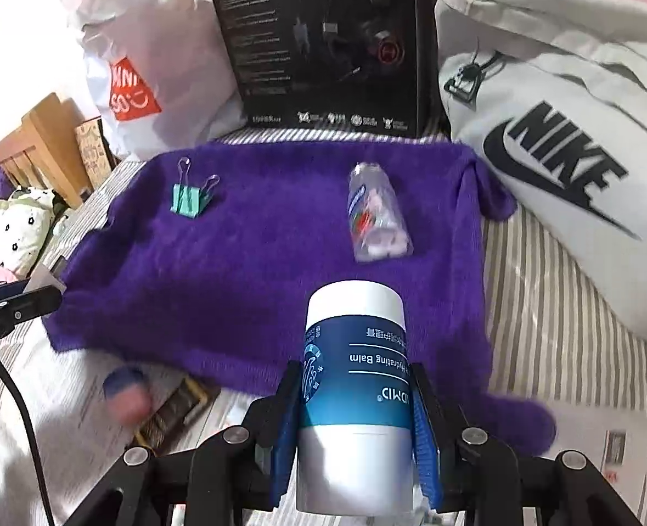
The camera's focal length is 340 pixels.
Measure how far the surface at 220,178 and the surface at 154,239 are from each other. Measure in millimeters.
Approx. 91 millimeters.

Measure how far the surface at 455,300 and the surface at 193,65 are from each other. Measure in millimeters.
Approx. 356 millimeters.

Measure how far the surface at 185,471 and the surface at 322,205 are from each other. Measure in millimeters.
Approx. 238 millimeters.

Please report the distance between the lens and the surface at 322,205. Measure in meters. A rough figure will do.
Approx. 0.28 meters.

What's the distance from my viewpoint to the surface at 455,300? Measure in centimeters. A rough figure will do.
Approx. 18 centimeters.

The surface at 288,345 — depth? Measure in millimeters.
Approx. 206 millimeters.

